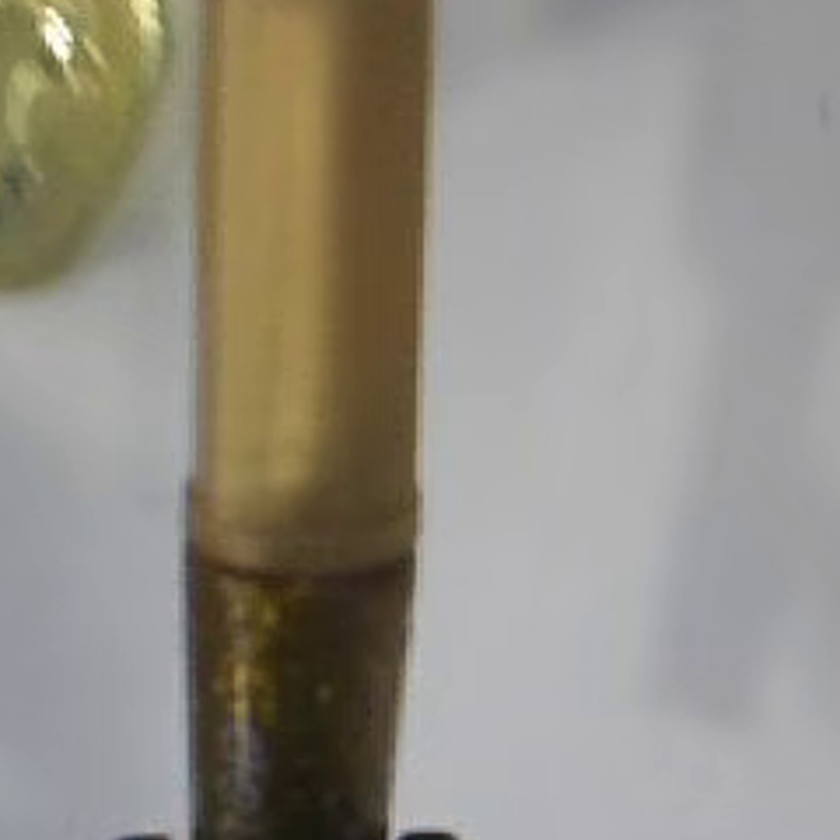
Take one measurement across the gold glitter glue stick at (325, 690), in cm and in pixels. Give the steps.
Physical size ≈ 1.2 cm
Edges: (190, 687), (403, 692)
Size in the image = √((403 − 190)² + (692 − 687)²) = 213 px
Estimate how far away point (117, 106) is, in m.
0.266
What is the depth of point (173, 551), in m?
0.284
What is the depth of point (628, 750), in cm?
24.6
